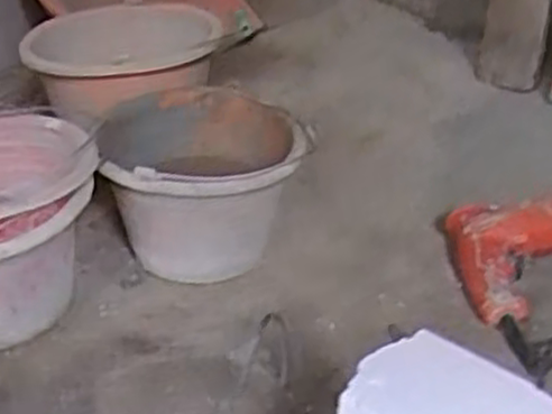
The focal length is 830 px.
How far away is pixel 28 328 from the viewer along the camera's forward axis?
885 millimetres

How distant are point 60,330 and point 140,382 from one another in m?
0.128

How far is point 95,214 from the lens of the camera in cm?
105.6

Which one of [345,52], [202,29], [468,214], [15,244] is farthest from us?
[345,52]

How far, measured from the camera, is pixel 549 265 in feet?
3.287

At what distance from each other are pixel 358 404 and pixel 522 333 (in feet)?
1.367

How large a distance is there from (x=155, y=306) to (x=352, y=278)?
234 millimetres

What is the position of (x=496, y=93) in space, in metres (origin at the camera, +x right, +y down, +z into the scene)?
(0.367, -0.191, 1.430)

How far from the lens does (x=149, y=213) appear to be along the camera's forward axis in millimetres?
897

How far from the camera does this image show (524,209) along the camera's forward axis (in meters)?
1.003

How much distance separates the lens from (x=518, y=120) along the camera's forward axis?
4.501 feet

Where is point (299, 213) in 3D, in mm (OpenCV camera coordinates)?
(29, 8, 1089)

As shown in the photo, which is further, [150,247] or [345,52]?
[345,52]

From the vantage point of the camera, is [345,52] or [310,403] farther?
[345,52]

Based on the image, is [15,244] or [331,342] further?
[331,342]

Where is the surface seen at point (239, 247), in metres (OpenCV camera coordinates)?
(-0.041, 0.045, 0.928)

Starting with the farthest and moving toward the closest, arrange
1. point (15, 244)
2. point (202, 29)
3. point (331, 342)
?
point (202, 29) > point (331, 342) > point (15, 244)

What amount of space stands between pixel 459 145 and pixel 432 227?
0.704 feet

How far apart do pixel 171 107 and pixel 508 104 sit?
626 mm

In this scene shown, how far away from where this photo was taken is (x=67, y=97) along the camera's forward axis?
3.654ft

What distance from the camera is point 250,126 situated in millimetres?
1072

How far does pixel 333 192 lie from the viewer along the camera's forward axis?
1.132m

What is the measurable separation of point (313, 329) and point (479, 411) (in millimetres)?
374
